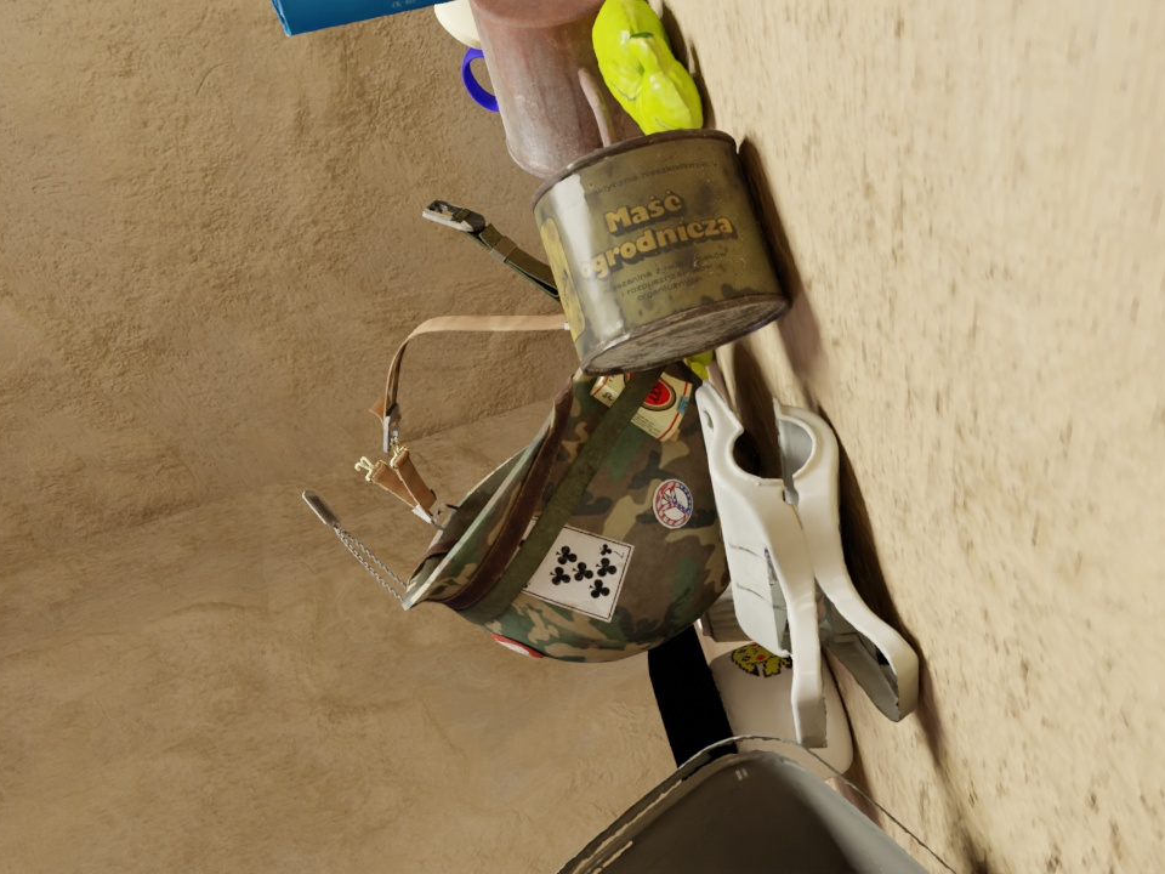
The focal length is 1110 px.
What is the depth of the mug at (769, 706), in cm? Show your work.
Edges: (704, 637), (849, 768)
Actual span ≈ 12.4 cm
Span in the image = √((849 - 704)² + (768 - 637)²) = 195 px
Depth = focal length · actual span / span in the image = 1110 · 12.4 / 195 = 70.6 cm
